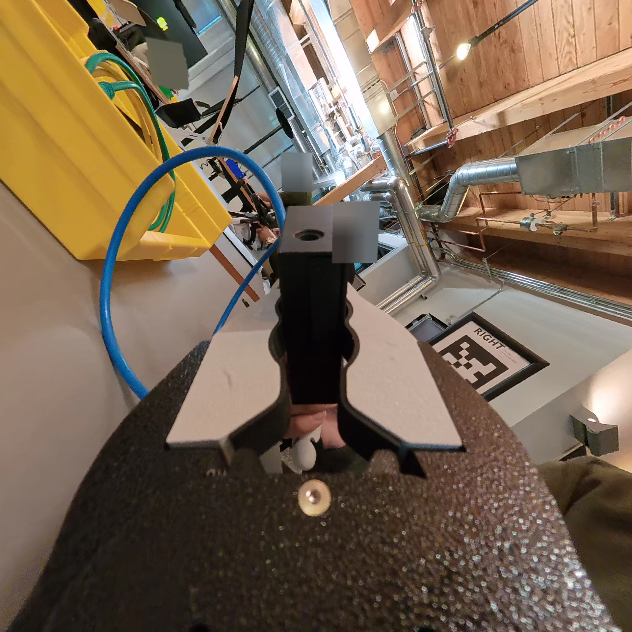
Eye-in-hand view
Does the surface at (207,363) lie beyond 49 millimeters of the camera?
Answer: yep
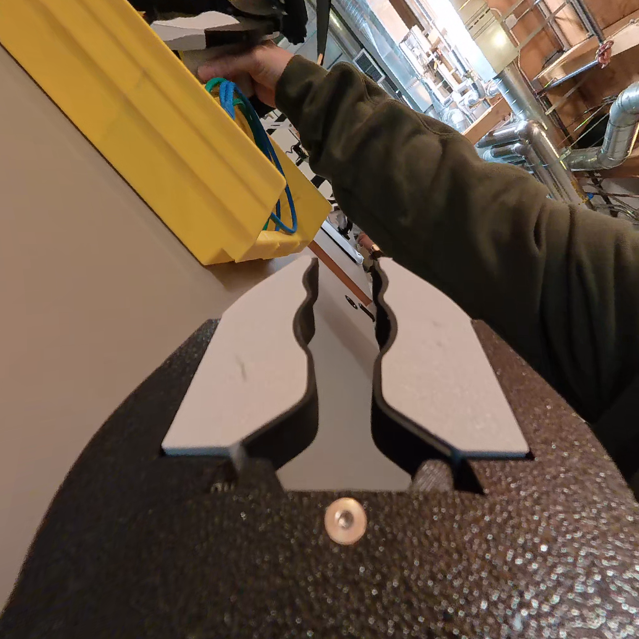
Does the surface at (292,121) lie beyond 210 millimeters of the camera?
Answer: yep
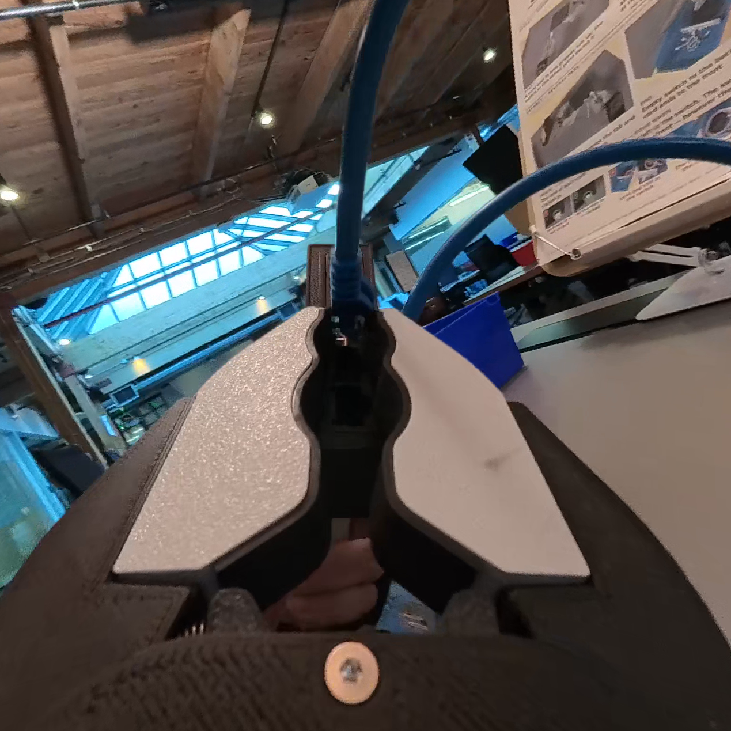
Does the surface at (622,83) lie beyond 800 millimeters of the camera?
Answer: nope
